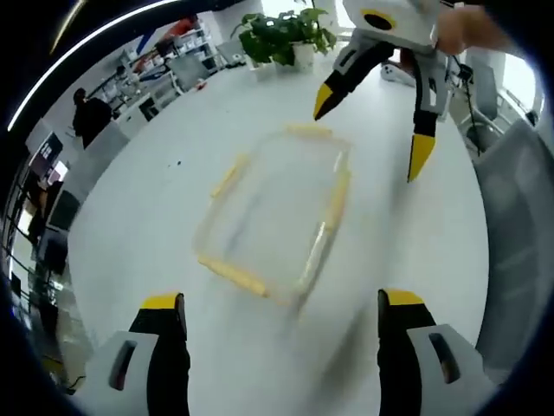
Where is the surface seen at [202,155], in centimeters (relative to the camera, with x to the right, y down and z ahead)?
(-15.9, -10.7, 33.7)

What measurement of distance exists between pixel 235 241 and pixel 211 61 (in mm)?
5584

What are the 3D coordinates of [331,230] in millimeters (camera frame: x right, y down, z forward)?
(57, 24, 204)

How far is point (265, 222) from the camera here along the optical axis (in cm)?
22.5

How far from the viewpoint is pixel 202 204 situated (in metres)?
0.263

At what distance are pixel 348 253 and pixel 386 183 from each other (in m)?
0.117

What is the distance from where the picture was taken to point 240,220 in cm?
23.4

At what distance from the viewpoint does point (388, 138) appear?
271 mm

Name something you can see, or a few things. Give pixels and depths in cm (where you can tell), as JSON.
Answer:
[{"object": "white table", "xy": [131, 217], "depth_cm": 29.1}, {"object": "clear plastic food container", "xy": [277, 213]}, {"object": "grey chair", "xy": [519, 224]}, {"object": "potted plant", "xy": [282, 35]}]

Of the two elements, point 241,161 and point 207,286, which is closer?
point 207,286

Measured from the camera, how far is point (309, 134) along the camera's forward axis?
0.307 meters

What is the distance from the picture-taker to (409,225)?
18.4 cm

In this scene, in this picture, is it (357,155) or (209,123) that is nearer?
(357,155)

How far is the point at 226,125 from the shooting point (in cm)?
38.9

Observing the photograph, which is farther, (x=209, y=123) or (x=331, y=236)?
(x=209, y=123)

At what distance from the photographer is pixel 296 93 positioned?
0.426m

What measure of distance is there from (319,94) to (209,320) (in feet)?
0.958

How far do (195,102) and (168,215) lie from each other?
1.859ft
